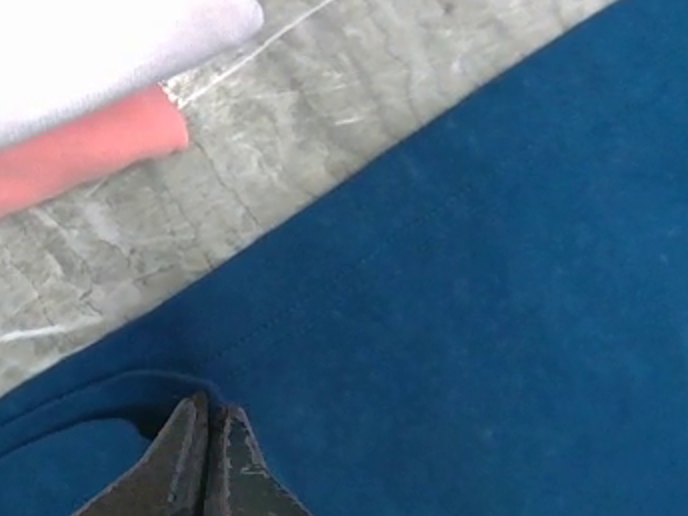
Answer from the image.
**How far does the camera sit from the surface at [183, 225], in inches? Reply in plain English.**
Relative to the camera, the surface at [183, 225] sits at a depth of 7.1 inches.

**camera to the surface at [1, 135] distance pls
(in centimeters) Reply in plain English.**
Along the camera's viewing axis, the surface at [1, 135] is 9.6 centimeters out.

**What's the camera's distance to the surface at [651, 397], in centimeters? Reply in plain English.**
The z-distance from the camera to the surface at [651, 397] is 23.0 centimeters.

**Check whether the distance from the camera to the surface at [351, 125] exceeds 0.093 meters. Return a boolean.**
true

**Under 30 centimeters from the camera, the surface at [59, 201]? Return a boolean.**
true

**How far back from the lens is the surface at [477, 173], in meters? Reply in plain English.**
The surface at [477, 173] sits 0.202 meters from the camera.

